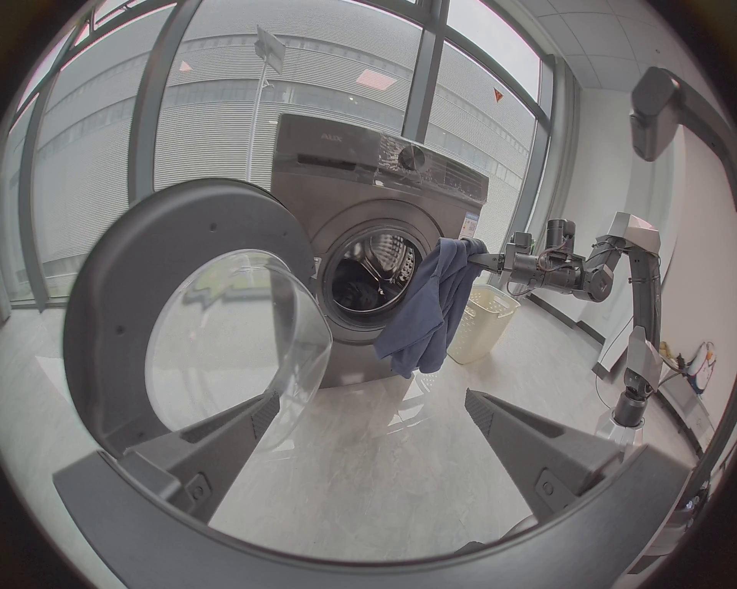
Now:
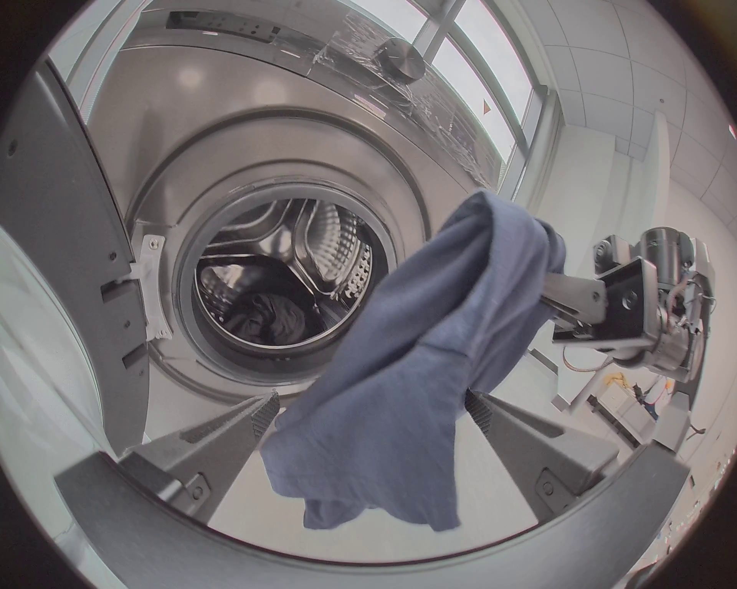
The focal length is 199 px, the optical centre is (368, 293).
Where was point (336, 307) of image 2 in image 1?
[394, 287]
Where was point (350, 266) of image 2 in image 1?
[401, 260]
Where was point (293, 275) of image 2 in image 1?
[364, 269]
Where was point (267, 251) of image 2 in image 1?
[347, 256]
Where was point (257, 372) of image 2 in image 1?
[357, 322]
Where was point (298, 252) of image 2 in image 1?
[367, 254]
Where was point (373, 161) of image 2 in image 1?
[406, 211]
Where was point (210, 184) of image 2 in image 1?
[339, 235]
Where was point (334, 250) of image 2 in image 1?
[389, 250]
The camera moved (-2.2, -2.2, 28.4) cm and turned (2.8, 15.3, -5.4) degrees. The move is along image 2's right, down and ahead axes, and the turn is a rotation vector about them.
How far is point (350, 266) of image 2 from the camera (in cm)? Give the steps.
Match in image 1: (401, 260)
Lens distortion: small
With the camera's turn undone = (401, 260) rotated by (-2.8, -15.3, 5.4) degrees = (350, 271)
Disparity in y = 271 - 266 = 5 px, too small to triangulate
Depth ≈ 63.3 cm
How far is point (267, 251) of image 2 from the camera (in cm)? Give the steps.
Match in image 1: (347, 256)
Lens distortion: too large to triangulate
Depth ≈ 46.4 cm
